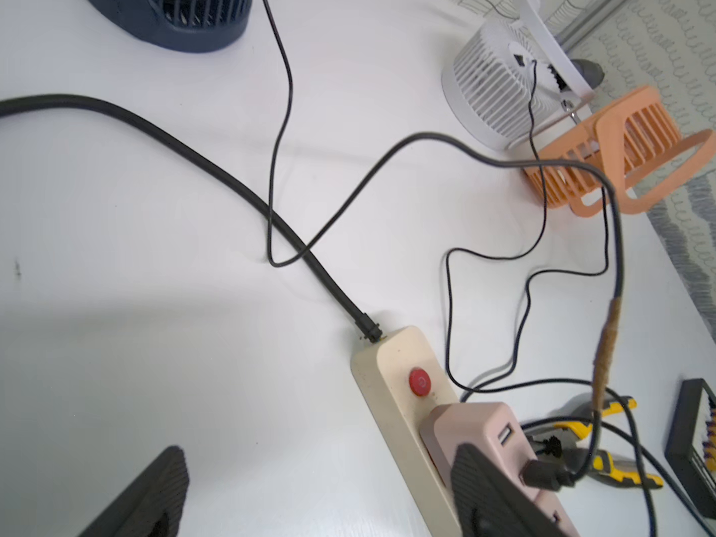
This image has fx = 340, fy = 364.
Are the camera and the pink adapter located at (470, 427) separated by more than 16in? Nope
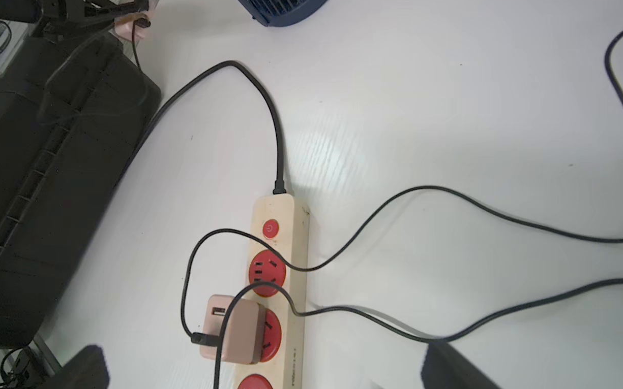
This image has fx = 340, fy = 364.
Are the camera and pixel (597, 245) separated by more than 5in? Yep
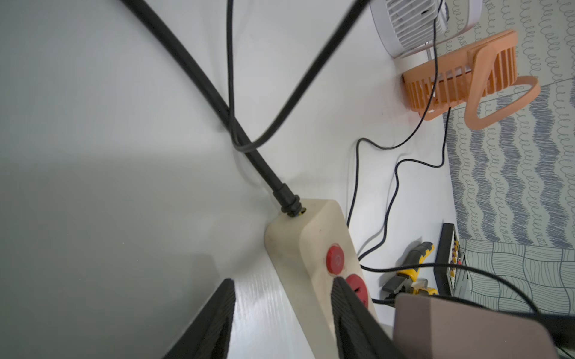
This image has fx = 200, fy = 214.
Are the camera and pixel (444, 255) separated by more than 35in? Nope
